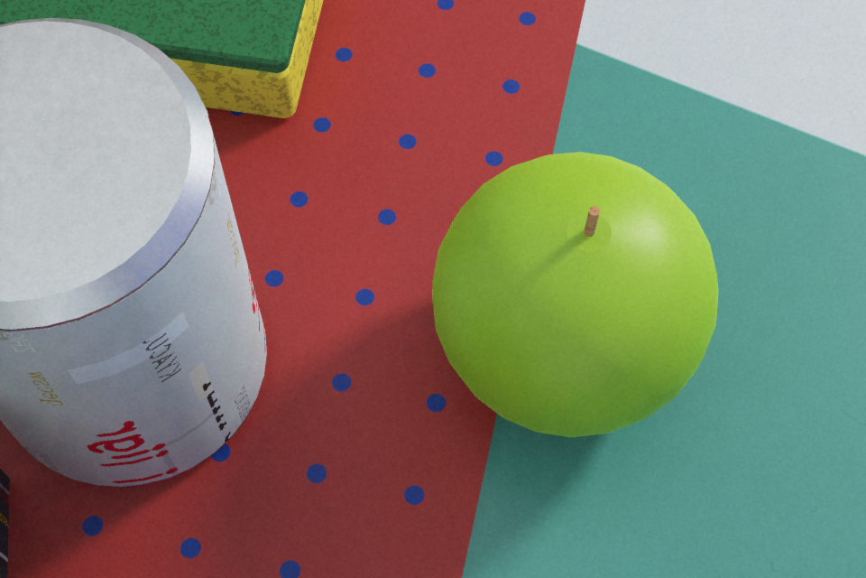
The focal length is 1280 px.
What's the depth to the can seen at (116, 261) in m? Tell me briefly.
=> Approximately 0.248 metres.
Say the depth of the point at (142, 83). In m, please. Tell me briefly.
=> The depth is 0.266 metres.
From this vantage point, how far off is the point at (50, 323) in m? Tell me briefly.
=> Depth: 0.247 metres.
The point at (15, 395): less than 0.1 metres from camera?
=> no
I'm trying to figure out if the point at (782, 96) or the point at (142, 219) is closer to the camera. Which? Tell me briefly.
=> Should be the point at (142, 219).
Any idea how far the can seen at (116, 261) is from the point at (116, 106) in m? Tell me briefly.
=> Somewhere around 0.036 metres.
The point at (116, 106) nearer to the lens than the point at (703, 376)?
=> yes
